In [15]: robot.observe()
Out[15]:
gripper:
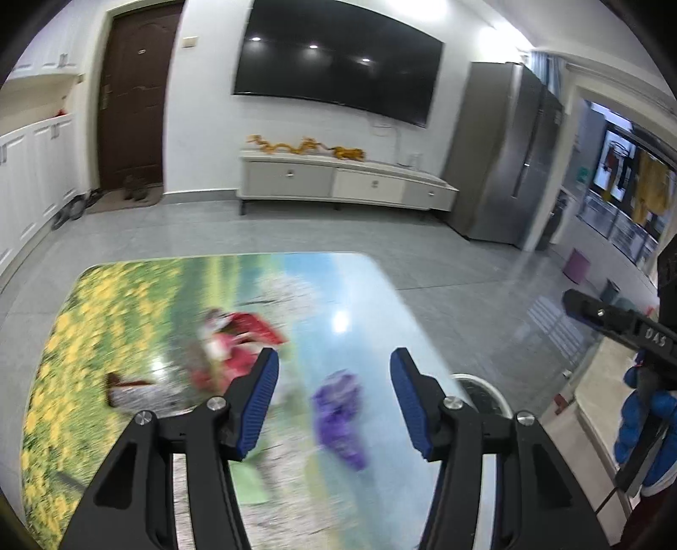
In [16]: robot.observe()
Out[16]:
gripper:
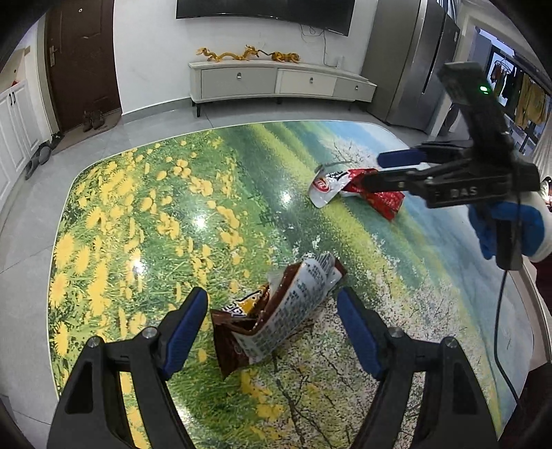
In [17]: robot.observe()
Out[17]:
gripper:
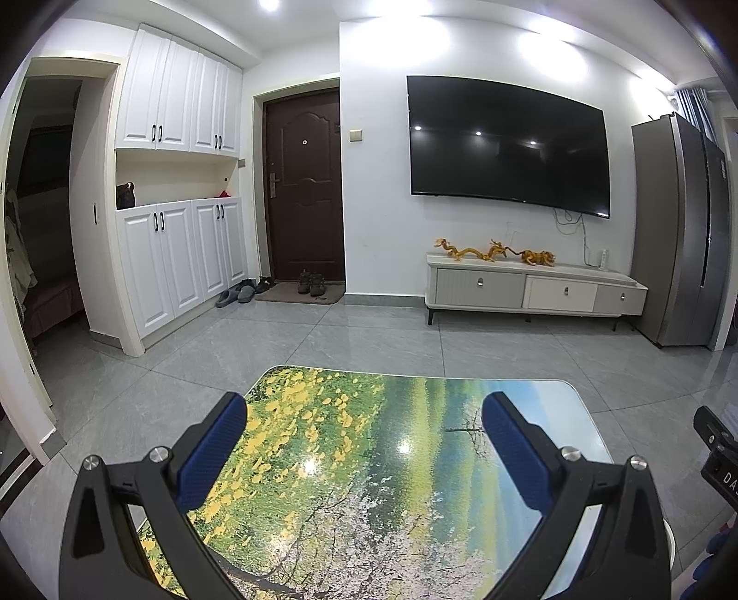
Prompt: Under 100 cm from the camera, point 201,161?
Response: nope

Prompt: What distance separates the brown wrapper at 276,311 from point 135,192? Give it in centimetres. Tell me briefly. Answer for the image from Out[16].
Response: Around 19 cm, point to point.

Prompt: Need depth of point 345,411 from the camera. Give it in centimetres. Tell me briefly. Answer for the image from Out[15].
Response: The depth is 22 cm.

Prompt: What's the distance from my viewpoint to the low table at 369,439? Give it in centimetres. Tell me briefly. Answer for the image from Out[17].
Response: Roughly 36 cm from the viewpoint.

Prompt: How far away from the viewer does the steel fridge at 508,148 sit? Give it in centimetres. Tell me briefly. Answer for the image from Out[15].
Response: Around 157 cm.

